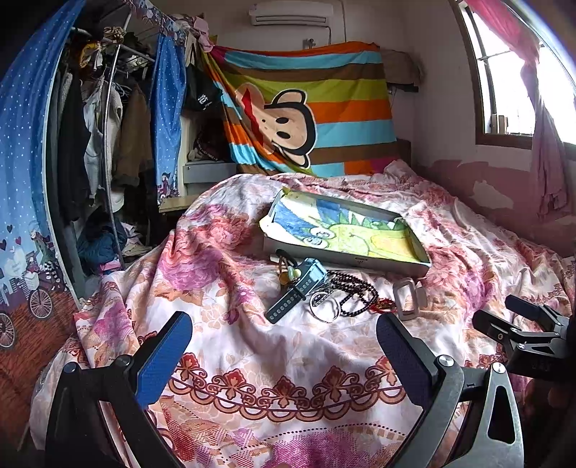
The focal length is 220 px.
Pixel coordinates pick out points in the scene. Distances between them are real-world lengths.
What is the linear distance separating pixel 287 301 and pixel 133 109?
1.091 m

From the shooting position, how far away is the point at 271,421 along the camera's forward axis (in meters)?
0.147

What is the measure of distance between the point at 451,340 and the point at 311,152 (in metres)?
1.707

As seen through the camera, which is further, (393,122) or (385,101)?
(393,122)

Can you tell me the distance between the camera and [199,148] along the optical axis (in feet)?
4.631

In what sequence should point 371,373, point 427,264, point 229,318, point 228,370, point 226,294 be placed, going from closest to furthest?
point 371,373 → point 228,370 → point 229,318 → point 226,294 → point 427,264

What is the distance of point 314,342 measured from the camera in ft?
0.678

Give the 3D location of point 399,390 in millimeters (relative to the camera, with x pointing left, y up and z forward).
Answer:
(-93, -113, 136)

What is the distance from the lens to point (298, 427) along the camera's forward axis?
13.8cm

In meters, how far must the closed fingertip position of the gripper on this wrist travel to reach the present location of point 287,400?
0.109

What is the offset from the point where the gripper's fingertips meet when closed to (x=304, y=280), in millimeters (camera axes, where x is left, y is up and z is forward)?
(-27, -5, 159)

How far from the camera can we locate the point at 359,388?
148mm

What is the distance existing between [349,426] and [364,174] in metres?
1.770

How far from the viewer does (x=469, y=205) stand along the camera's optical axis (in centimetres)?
107.2

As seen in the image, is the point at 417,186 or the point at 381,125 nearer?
the point at 417,186

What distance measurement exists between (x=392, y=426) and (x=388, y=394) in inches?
1.11

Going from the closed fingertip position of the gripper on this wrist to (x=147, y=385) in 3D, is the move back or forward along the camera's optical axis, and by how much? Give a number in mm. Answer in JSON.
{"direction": "back", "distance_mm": 73}

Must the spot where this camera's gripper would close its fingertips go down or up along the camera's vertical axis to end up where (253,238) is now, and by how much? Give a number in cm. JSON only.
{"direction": "up", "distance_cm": 6.1}

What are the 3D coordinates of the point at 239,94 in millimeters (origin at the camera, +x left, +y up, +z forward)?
(346, 1192, 1355)

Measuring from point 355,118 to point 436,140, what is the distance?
728 millimetres

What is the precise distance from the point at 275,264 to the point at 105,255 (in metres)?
0.901

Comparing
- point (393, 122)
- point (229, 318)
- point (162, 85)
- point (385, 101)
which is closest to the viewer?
point (229, 318)

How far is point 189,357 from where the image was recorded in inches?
7.63

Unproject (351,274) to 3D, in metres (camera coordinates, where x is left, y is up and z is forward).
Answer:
(-0.116, -0.040, 0.375)

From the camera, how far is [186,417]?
13.3cm

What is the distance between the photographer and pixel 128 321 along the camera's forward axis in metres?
0.182

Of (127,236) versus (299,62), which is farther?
(299,62)
